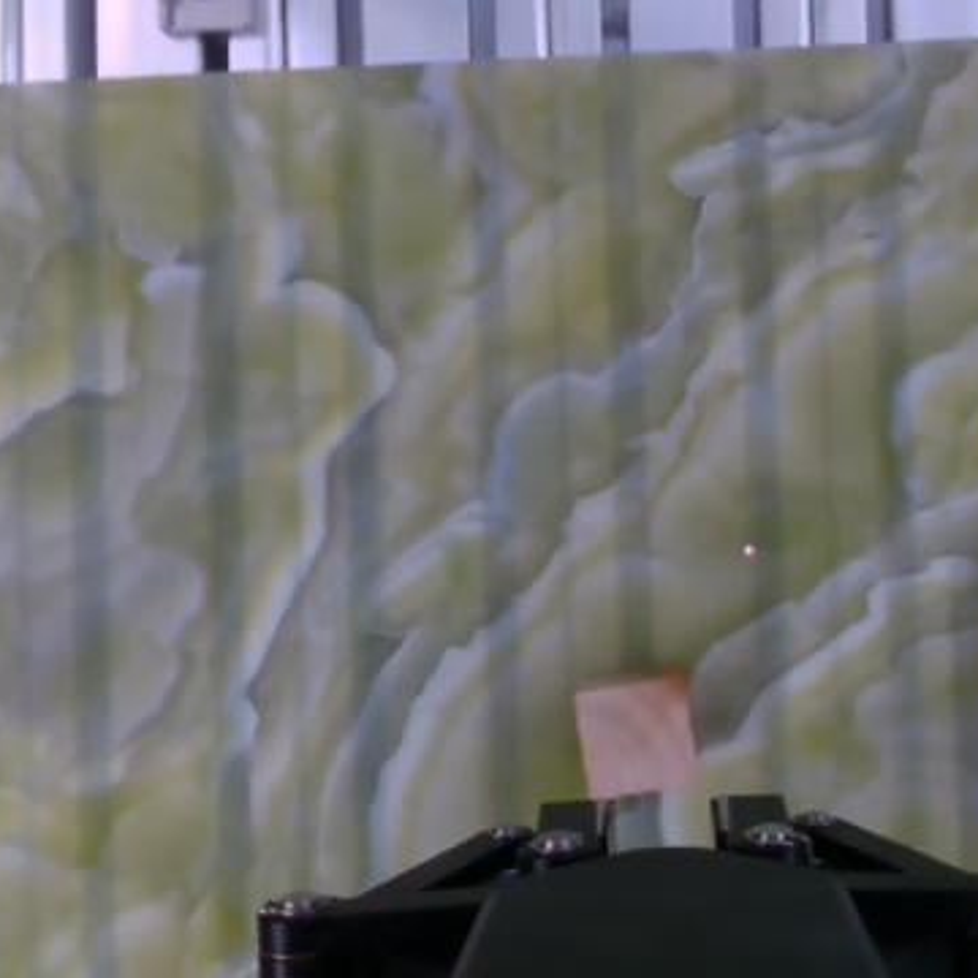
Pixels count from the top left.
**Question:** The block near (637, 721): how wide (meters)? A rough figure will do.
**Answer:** 0.03 metres

